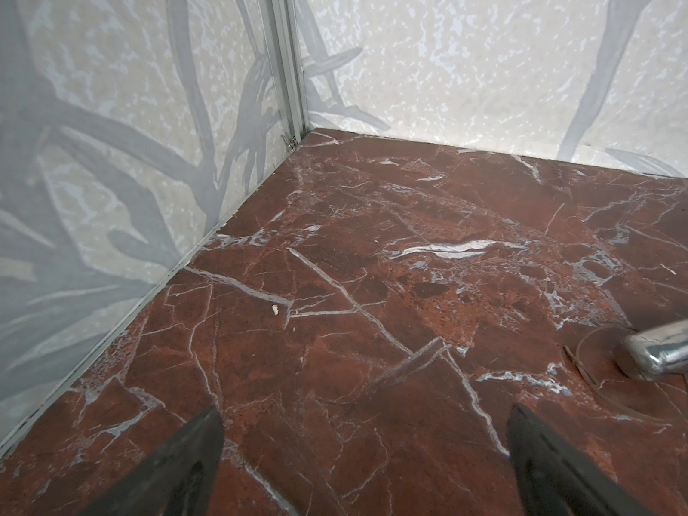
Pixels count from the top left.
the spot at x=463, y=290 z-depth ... 225 millimeters
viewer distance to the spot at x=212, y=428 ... 93 millimeters
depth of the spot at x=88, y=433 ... 178 millimeters
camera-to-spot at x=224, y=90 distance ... 343 millimeters
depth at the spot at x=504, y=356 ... 187 millimeters
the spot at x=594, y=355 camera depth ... 181 millimeters
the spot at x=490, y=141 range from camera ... 394 millimeters
